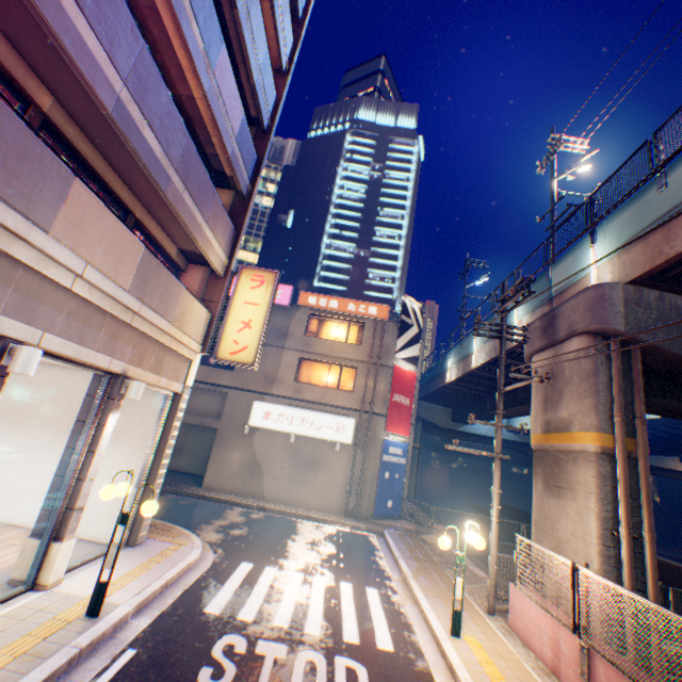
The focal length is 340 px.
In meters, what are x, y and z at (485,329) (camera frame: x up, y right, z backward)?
(0.38, 4.94, -11.66)

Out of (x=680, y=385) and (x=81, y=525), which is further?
(x=680, y=385)

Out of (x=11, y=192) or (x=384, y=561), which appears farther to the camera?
(x=384, y=561)

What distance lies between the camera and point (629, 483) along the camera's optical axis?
8.66 meters

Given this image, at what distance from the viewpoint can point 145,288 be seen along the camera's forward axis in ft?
24.9

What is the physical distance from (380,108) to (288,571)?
7459 cm

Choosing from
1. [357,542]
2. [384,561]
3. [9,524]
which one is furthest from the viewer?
[357,542]

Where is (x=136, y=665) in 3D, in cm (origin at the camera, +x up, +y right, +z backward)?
(-508, -320, -534)

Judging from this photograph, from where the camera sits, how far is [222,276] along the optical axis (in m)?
11.5

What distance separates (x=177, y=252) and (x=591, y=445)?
1331cm

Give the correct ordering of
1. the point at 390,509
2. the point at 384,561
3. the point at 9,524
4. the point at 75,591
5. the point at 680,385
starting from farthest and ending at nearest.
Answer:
the point at 390,509, the point at 384,561, the point at 680,385, the point at 9,524, the point at 75,591

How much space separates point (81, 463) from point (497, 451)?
10.7 metres

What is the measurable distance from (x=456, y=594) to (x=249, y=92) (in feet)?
54.3

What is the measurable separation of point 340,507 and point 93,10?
20122 mm

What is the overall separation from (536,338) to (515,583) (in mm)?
7704

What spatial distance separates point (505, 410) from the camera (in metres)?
23.7

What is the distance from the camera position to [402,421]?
21781mm

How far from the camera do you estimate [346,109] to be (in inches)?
2520

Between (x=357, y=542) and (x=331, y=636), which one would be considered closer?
(x=331, y=636)

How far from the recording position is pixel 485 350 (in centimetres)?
1905

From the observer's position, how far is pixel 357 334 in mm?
22422

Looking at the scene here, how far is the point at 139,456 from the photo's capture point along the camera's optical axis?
9.91 m

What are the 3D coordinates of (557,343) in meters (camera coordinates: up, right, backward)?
(-0.09, 7.03, -11.05)
